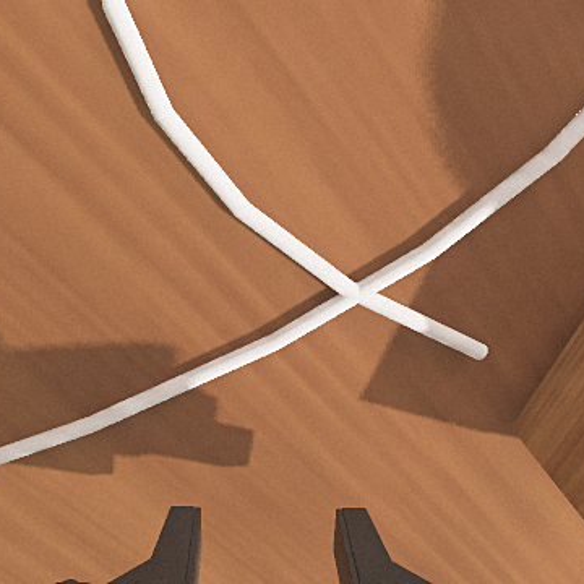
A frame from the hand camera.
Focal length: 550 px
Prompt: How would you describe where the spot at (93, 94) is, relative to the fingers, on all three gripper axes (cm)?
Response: 3.3 cm left, 9.1 cm up, 0.8 cm forward

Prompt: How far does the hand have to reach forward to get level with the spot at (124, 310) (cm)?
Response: 1.3 cm

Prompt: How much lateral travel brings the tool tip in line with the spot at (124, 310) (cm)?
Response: 3.2 cm left

